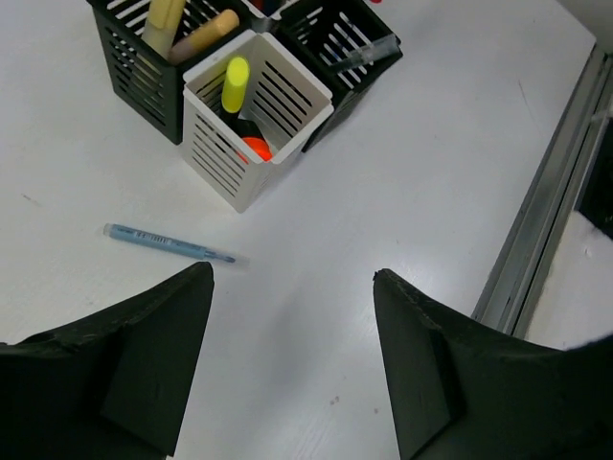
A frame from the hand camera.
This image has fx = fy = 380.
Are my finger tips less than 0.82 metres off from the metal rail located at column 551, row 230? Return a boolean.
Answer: true
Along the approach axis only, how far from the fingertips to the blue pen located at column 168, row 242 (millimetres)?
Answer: 106
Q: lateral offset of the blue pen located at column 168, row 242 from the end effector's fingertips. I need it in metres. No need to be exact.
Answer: 0.11 left
